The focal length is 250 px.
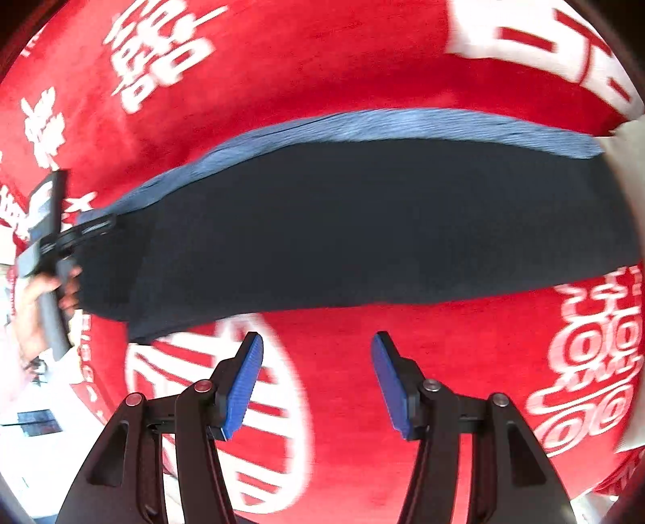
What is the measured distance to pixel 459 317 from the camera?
0.163 m

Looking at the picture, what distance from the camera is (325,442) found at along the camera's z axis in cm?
17.6

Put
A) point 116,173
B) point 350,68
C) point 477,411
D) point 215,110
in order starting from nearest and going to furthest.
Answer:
point 477,411
point 350,68
point 215,110
point 116,173

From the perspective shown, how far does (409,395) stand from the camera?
2.81 inches

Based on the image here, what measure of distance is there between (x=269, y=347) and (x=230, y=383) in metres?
0.125

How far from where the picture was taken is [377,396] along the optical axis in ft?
0.562

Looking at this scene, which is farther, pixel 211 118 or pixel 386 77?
pixel 211 118

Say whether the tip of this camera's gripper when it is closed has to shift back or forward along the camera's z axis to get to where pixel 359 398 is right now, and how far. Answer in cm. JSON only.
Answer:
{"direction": "forward", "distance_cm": 4.5}

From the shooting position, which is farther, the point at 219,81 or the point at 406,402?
the point at 219,81

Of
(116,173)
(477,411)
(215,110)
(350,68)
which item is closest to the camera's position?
(477,411)

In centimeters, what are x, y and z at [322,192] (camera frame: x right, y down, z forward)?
(0.3, -5.9, 17.2)

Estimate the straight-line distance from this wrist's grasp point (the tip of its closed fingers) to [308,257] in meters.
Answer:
0.064

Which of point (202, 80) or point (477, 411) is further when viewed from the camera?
point (202, 80)

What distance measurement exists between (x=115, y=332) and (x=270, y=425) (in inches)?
12.11

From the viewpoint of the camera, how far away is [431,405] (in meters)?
0.067

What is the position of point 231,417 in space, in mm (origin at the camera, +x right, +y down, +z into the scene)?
(-29, 47, 69)

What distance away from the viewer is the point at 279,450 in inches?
7.32

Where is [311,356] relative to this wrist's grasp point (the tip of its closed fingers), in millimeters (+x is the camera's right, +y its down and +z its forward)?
(-7, 29, 62)

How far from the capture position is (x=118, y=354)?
0.288 meters

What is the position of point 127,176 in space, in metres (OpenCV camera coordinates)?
(-0.307, -0.158, 0.288)

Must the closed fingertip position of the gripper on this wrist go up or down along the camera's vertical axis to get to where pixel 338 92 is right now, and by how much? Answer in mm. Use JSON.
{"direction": "up", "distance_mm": 204}

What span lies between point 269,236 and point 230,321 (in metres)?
0.090

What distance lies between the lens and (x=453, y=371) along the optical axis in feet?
0.514

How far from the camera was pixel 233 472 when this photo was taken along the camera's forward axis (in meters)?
0.196

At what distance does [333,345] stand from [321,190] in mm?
117

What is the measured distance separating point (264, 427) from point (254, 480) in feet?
0.259

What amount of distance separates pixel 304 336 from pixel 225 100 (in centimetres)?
23.6
